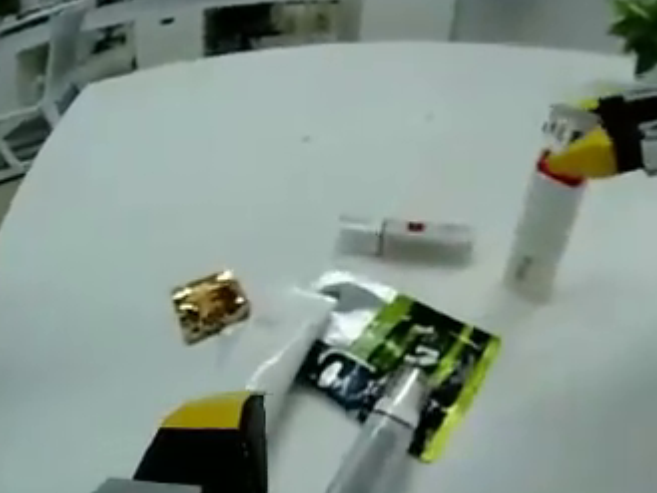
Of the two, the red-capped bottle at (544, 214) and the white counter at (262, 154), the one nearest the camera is the red-capped bottle.
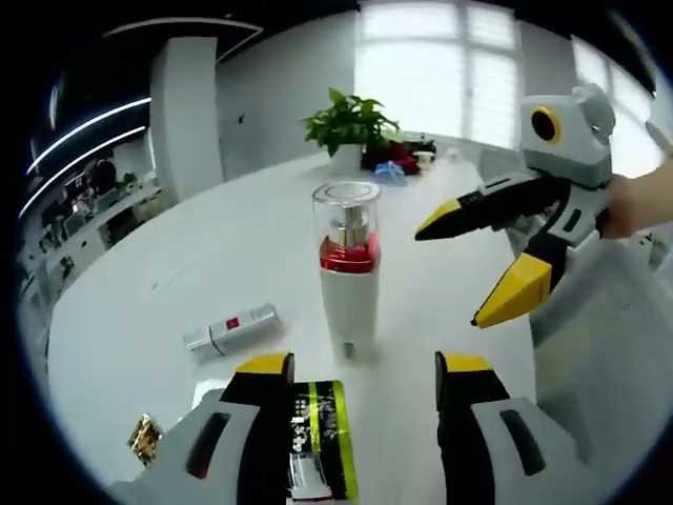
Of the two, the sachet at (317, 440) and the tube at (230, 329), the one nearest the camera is the sachet.
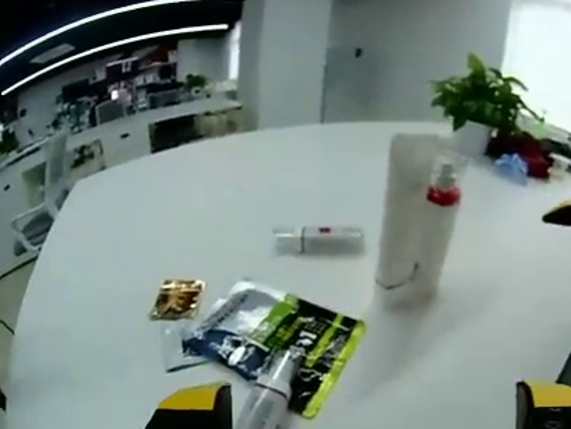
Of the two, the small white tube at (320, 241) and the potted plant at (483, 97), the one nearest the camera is the small white tube.
